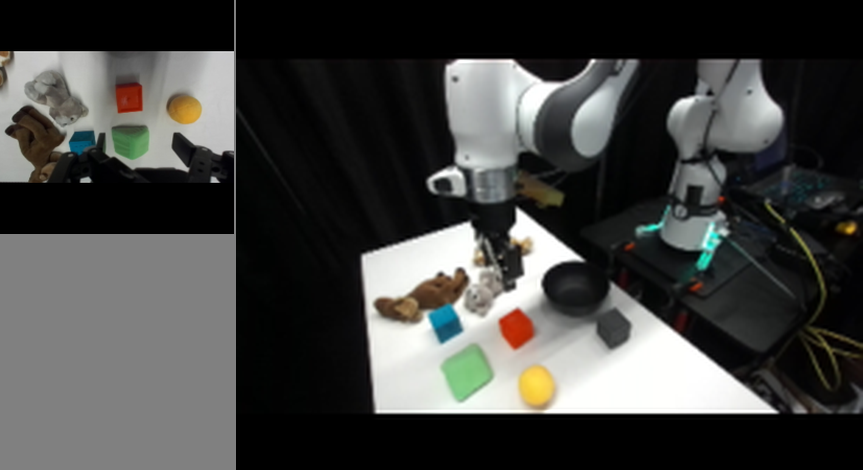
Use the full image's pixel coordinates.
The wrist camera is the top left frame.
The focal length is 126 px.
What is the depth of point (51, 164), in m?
0.360
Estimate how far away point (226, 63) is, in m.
0.300
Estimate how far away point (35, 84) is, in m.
0.249
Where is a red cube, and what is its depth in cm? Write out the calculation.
Position in the image: (129, 97)
Endpoints: (116, 98), (141, 96)
Apparent size = √((141 − 116)² + (98 − 96)²) = 25 px
Real size ≈ 5.5 cm
Distance = focal length × real size / apparent size = 126 × 5.5 / 25 = 27.7 cm
